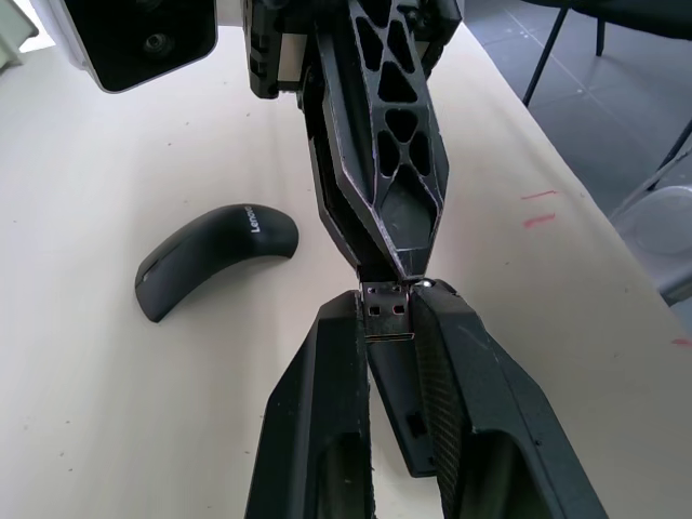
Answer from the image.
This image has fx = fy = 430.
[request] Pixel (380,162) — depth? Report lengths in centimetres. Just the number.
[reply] 10.0
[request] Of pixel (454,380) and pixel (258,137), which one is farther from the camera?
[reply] pixel (258,137)
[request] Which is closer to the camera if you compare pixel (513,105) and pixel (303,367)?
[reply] pixel (303,367)
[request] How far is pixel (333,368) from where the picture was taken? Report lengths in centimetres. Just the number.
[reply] 7.0
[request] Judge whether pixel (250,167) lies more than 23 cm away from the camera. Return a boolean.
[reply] true
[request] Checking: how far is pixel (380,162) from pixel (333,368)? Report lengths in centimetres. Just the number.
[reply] 5.2
